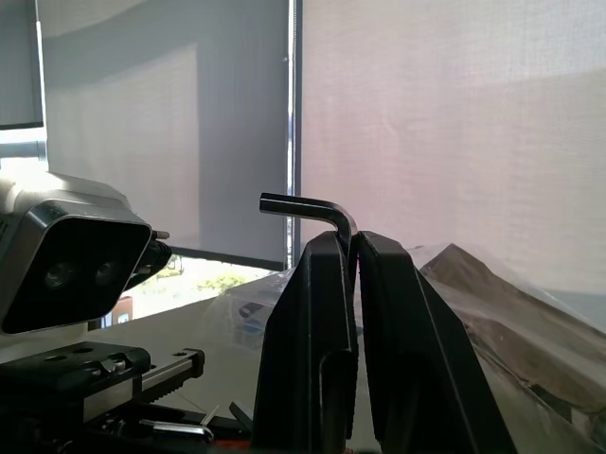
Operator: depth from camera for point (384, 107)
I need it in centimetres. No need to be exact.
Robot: Maybe 84 cm.
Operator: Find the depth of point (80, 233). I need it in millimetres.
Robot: Depth: 108 mm.
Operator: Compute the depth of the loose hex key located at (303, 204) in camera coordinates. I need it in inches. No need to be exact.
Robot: Depth: 4 in.
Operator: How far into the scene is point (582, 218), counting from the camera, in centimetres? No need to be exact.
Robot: 63 cm, roughly.
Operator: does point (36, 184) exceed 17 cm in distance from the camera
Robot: no
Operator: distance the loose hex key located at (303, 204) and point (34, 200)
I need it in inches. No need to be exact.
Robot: Roughly 3 in in a straight line.
